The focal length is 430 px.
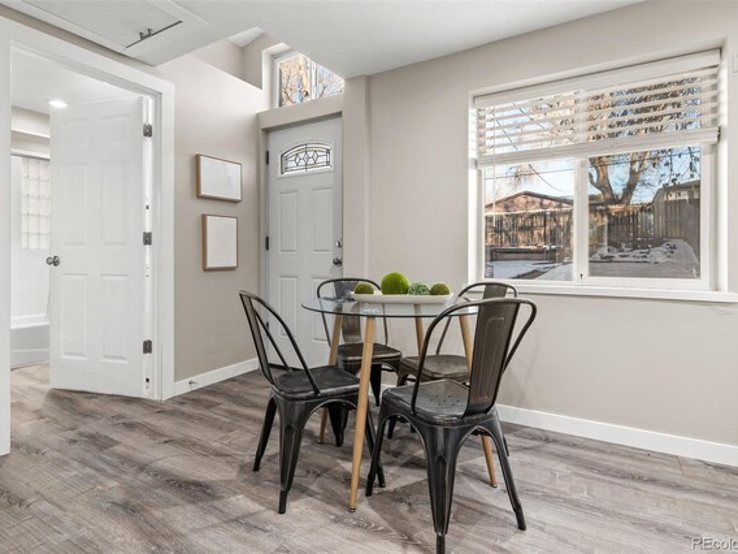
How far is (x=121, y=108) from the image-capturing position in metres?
3.15

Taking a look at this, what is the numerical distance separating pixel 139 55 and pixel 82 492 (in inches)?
105

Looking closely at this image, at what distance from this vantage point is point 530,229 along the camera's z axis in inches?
112

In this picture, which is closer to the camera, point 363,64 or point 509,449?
point 509,449

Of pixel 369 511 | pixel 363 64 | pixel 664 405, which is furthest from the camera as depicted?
pixel 363 64

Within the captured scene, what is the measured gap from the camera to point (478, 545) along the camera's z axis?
1565mm

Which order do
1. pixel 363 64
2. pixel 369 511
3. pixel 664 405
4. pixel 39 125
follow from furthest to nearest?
pixel 39 125 > pixel 363 64 > pixel 664 405 > pixel 369 511

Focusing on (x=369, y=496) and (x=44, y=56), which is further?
(x=44, y=56)

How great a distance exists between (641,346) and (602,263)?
0.53m

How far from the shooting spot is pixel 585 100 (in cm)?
263

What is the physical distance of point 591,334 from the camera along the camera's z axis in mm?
2551

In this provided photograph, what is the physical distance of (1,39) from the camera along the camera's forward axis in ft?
7.31

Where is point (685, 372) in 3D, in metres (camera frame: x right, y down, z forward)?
(1.69, 0.51, 2.32)

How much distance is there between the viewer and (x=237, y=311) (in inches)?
150

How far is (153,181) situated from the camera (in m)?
3.14

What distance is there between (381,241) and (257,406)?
1506 mm

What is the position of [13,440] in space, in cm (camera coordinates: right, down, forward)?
(-204, 93, 241)

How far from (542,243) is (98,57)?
312 centimetres

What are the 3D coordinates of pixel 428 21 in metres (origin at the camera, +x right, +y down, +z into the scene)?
(0.35, -1.51, 2.53)

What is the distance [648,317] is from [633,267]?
0.32 metres

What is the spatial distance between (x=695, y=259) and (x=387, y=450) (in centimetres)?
198

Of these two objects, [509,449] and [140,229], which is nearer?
[509,449]

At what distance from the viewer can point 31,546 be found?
152cm
